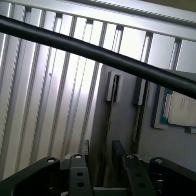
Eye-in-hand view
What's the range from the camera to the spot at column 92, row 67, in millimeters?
211 mm
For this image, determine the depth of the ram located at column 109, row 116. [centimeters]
20.1 cm
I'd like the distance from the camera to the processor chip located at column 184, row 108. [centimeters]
19.9 cm
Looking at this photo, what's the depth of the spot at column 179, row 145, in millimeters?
214 mm
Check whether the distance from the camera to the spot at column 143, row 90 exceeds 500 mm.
no
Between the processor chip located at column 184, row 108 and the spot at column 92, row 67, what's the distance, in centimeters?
12.4 cm
